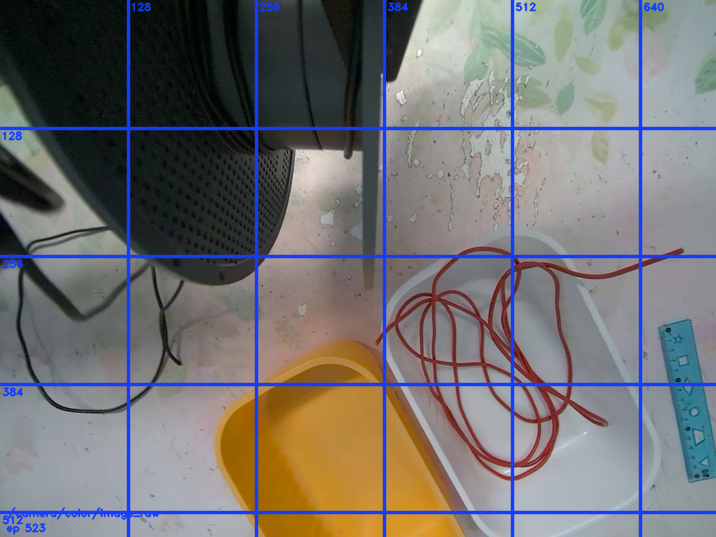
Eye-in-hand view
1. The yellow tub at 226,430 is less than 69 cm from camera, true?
Yes
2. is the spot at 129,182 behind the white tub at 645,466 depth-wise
No
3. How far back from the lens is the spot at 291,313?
32.8 cm
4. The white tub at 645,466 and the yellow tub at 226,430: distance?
35.9 cm
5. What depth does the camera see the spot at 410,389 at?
26.0 cm
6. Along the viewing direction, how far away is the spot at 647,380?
29.7 cm
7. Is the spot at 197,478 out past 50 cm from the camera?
No
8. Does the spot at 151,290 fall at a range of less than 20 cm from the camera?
No
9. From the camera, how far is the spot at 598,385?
27.8 cm
